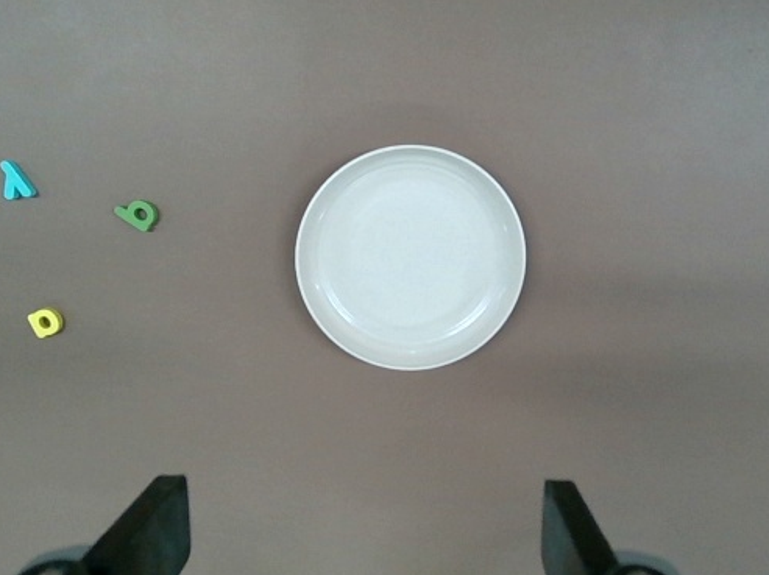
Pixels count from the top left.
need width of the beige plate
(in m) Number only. 0.199
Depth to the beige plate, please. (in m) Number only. 0.539
